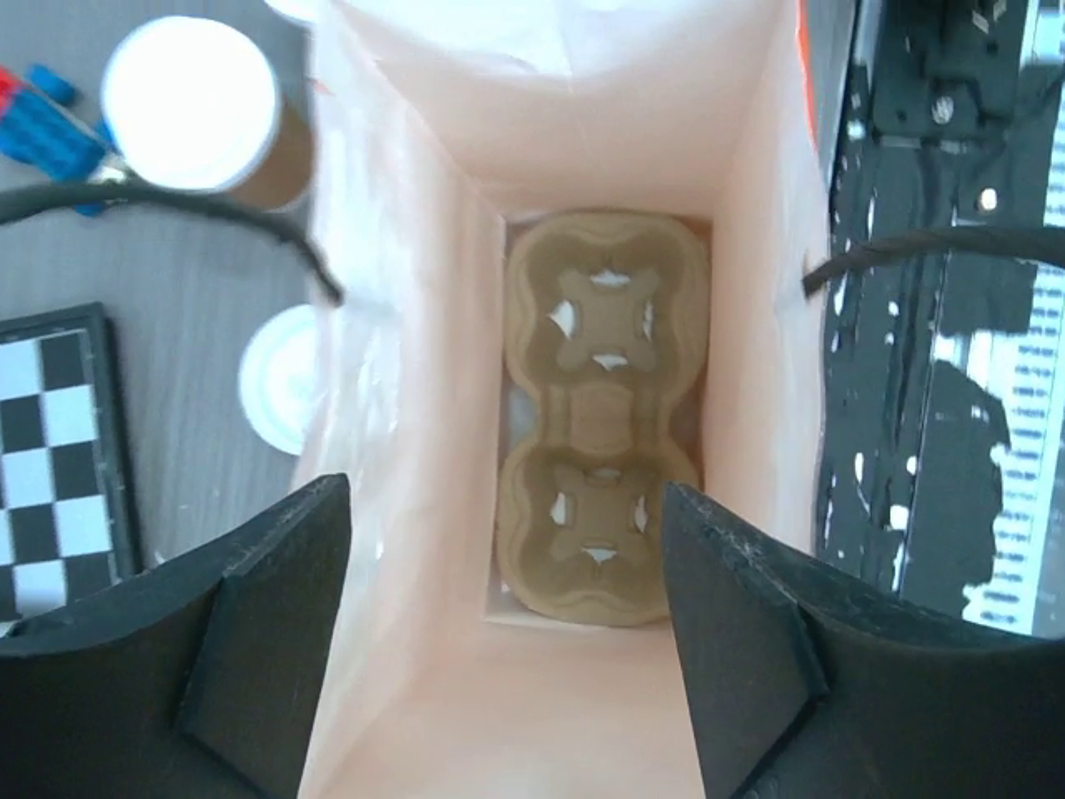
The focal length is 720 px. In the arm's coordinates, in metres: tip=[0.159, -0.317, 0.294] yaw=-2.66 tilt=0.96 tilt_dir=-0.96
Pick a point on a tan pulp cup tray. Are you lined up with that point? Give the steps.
Tan pulp cup tray: at (604, 443)
Where the gripper would land if lowered vertically: (592, 468)
Gap right in the image ≈ 0.007 m
Gap up in the image ≈ 0.013 m
Image right, in the arm's axes = (cos(yaw), sin(yaw)) = (cos(-2.66), sin(-2.66)) = (-0.886, -0.463)
Image up, in the arm's axes = (-sin(yaw), cos(yaw)) = (0.463, -0.886)
Move = gap right × image right + gap up × image up = 0.007 × (-0.886, -0.463) + 0.013 × (0.463, -0.886) = (0.000, -0.015) m
Goal = tip + move = (0.159, -0.317) + (0.000, -0.015) = (0.159, -0.332) m
Distance to move = √(0.000² + (-0.015)²) = 0.015 m
Lined up (within 0.02 m)? 0.015 < 0.02, so yes
